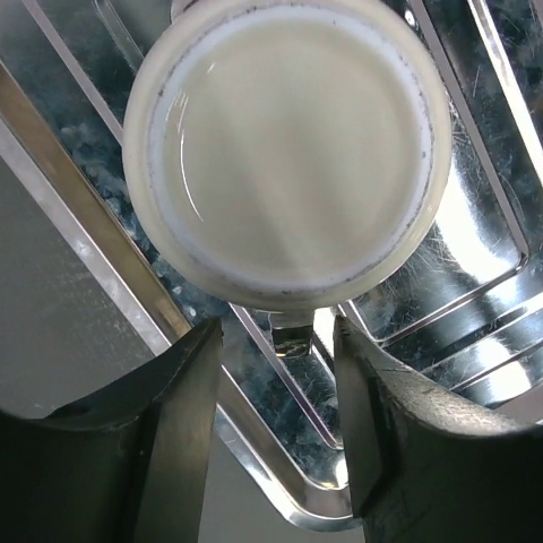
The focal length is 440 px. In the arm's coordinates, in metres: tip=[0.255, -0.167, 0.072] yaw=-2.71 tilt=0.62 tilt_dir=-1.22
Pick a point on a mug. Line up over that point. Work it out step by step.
Mug: at (287, 123)
Going straight down, the gripper lands at: (275, 326)
Gap right in the picture ≈ 0.002 m
Gap up in the picture ≈ 0.063 m
Picture right, in the arm's axes = (cos(yaw), sin(yaw)) = (cos(-2.71), sin(-2.71)) = (-0.908, -0.418)
Picture up, in the arm's axes = (-sin(yaw), cos(yaw)) = (0.418, -0.908)
Move = gap right × picture right + gap up × picture up = 0.002 × (-0.908, -0.418) + 0.063 × (0.418, -0.908) = (0.025, -0.058) m
Target = tip + move = (0.255, -0.167) + (0.025, -0.058) = (0.280, -0.225) m
Length of the move = √(0.025² + (-0.058)²) = 0.063 m
Lined up before the move (within 0.02 m)? 0.063 ≥ 0.02, so no
